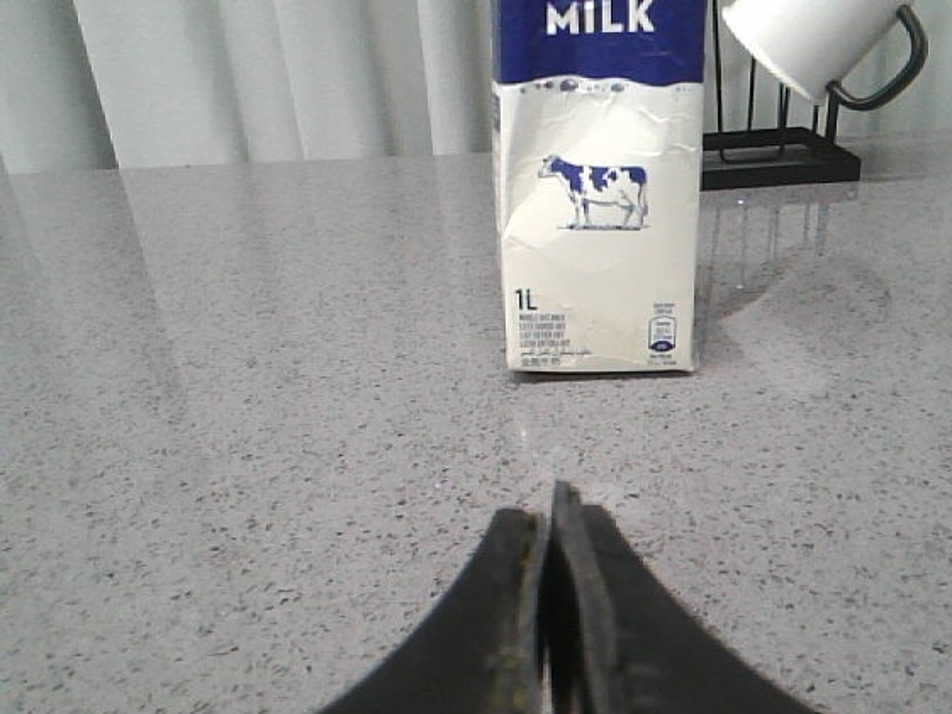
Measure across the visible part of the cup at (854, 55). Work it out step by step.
True size ≈ 10.3 cm
Opposite edges: (752, 55), (925, 55)
Size in pixels = 925 - 752 = 173 px
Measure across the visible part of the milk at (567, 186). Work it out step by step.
True size ≈ 7.2 cm
Opposite edges: (496, 186), (698, 186)
Size in pixels = 698 - 496 = 202 px
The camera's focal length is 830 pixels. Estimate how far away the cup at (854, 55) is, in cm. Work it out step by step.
Depth = focal length × true size / size in pixels = 830 × 10.3 / 173 = 49.4 cm
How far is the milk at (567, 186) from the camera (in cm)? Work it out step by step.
Depth = focal length × true size / size in pixels = 830 × 7.2 / 202 = 29.6 cm
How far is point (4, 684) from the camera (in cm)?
20.5
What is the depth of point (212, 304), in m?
0.436
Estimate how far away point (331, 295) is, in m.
0.439
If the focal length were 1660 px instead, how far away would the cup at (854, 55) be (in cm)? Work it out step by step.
Depth = focal length × true size / size in pixels = 1660 × 10.3 / 173 = 98.8 cm
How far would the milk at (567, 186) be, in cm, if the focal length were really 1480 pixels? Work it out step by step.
Depth = focal length × true size / size in pixels = 1480 × 7.2 / 202 = 52.8 cm
